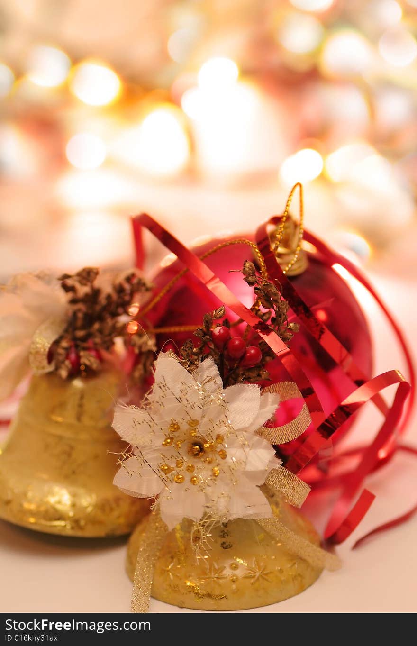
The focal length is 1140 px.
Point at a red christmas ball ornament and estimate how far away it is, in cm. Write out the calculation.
Location: (303, 343)
Edge pixels: (155, 275), (370, 349)
Apparent size = sqrt((370 - 155)^2 + (349 - 275)^2) = 227 px
Real size ≈ 6.9 cm
Depth = focal length * real size / apparent size = 1140 * 6.9 / 227 = 34.7 cm
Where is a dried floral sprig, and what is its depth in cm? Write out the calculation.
Location: (95, 320)
Edge pixels: (65, 378), (132, 269)
Apparent size = sqrt((132 - 65)^2 + (378 - 269)^2) = 128 px
Real size ≈ 4.0 cm
Depth = focal length * real size / apparent size = 1140 * 4.0 / 128 = 35.6 cm
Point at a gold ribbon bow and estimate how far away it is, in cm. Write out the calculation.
Location: (268, 524)
Edge pixels: (131, 606), (309, 423)
Apparent size = sqrt((309 - 131)^2 + (606 - 423)^2) = 255 px
Real size ≈ 7.1 cm
Depth = focal length * real size / apparent size = 1140 * 7.1 / 255 = 31.7 cm
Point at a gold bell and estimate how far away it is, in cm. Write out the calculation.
Location: (228, 562)
Edge pixels: (128, 572), (317, 545)
Apparent size = sqrt((317 - 128)^2 + (572 - 545)^2) = 191 px
Real size ≈ 5.4 cm
Depth = focal length * real size / apparent size = 1140 * 5.4 / 191 = 32.2 cm
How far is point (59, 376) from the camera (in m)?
0.354
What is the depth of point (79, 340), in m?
0.352
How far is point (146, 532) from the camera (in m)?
0.328
